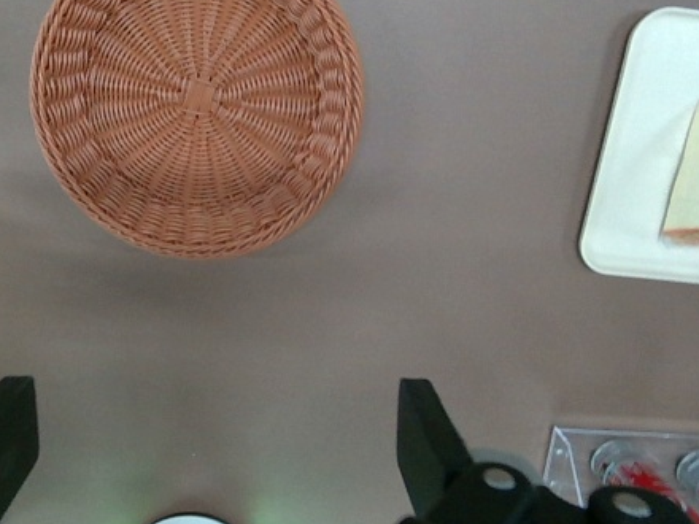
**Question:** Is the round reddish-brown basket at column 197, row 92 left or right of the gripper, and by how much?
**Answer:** Left by 5.1 cm.

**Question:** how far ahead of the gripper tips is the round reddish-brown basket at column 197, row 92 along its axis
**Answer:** 43.5 cm.

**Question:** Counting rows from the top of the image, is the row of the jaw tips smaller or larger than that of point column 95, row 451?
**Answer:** Smaller.

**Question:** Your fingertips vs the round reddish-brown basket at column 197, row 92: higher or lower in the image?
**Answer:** Lower.

